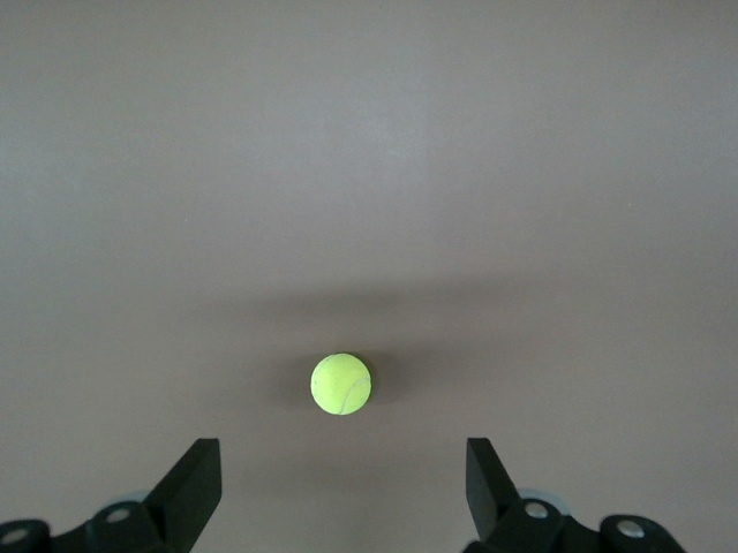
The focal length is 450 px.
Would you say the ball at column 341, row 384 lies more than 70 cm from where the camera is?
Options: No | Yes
No
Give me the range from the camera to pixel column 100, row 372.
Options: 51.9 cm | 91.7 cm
51.9 cm
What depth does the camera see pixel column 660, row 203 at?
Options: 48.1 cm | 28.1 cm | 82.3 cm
48.1 cm
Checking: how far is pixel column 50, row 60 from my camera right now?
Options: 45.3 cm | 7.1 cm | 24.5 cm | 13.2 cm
45.3 cm
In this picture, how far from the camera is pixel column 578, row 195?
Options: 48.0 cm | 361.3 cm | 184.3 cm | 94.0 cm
48.0 cm
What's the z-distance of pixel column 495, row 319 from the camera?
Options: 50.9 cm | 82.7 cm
50.9 cm
